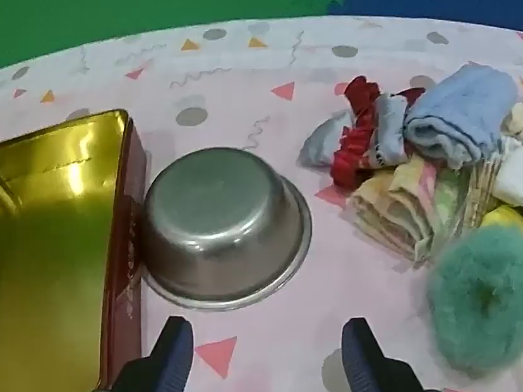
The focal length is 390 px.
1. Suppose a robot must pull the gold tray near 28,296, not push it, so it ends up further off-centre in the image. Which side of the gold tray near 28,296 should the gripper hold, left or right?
left
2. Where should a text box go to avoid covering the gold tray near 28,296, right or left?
right
